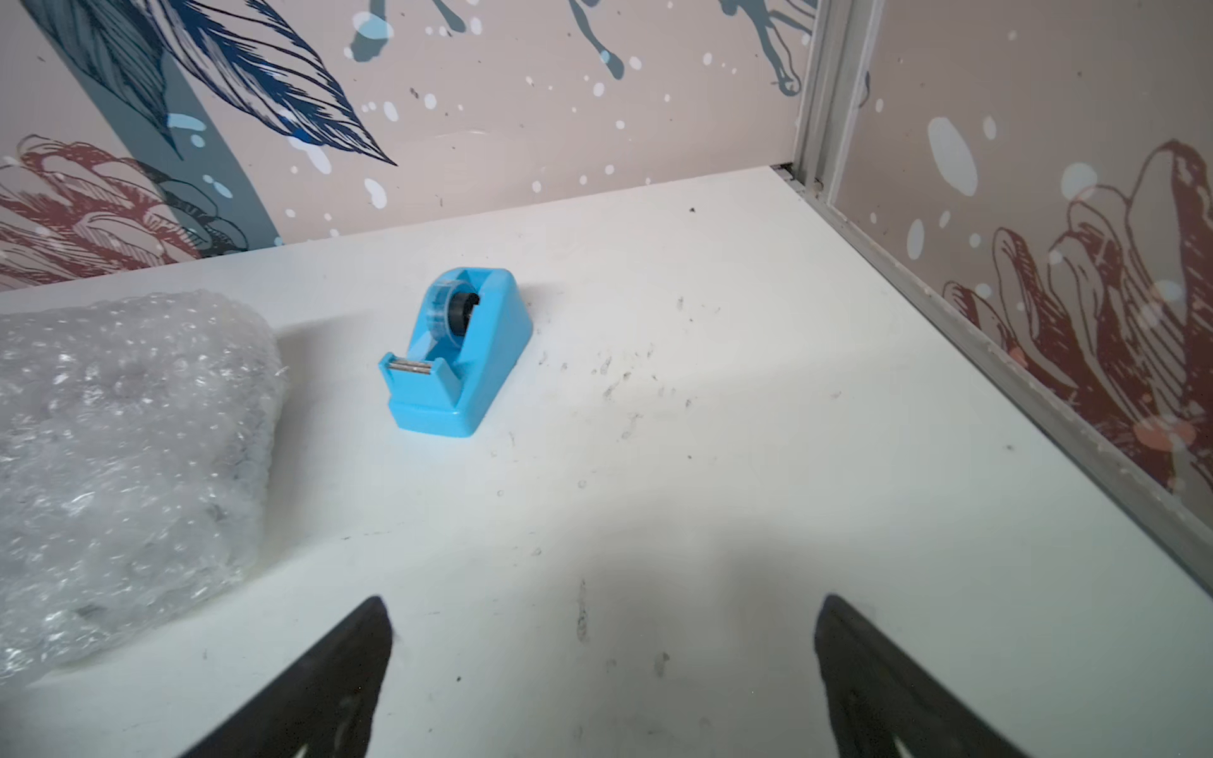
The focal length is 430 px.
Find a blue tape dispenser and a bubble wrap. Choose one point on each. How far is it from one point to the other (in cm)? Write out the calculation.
Blue tape dispenser: pixel (474, 322), depth ≈ 24.7 cm
Bubble wrap: pixel (141, 385), depth ≈ 21.1 cm
Difference in the image plane ≈ 15.9 cm
Depth difference = 24.7 - 21.1 = 3.6 cm
Total distance = √(difference in the image plane² + depth difference²) = √(15.9² + 3.6²) = 16.3 cm
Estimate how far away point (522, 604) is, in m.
0.175
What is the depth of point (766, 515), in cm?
19.1
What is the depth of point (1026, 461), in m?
0.197
